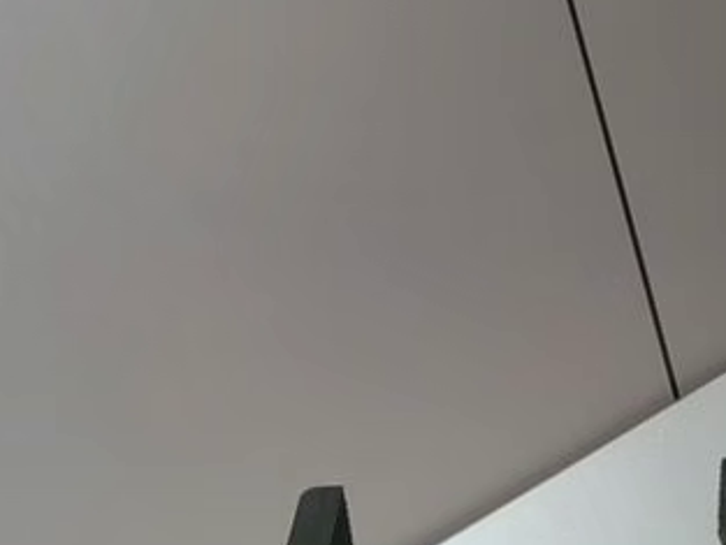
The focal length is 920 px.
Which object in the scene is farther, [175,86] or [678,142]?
[678,142]

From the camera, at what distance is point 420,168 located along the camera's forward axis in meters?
0.508

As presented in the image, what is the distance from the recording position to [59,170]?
0.451 m

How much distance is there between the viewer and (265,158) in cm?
48.0

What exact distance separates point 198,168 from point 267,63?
63 millimetres

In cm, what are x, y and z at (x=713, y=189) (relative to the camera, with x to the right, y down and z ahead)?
(23.0, -5.4, 57.6)

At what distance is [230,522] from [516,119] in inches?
10.73

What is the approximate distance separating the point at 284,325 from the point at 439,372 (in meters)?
0.098

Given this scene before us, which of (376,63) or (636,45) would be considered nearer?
(376,63)

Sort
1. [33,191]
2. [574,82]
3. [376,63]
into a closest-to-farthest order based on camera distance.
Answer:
[33,191], [376,63], [574,82]

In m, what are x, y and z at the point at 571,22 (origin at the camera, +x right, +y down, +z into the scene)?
(0.122, -0.147, 0.516)

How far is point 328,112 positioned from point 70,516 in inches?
9.44

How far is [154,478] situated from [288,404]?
76 millimetres

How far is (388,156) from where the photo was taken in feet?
1.642

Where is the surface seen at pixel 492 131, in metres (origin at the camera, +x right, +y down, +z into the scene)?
(0.074, -0.081, 0.517)

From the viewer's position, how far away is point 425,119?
19.77 inches

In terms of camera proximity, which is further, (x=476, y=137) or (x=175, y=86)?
(x=476, y=137)

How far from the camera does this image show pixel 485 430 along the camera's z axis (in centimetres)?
56.0

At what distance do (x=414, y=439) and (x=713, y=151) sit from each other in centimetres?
26.5

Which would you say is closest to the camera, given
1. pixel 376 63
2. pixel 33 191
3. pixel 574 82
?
pixel 33 191

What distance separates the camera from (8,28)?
0.430m

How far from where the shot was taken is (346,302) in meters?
0.513

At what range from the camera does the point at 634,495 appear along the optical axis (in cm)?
52.6
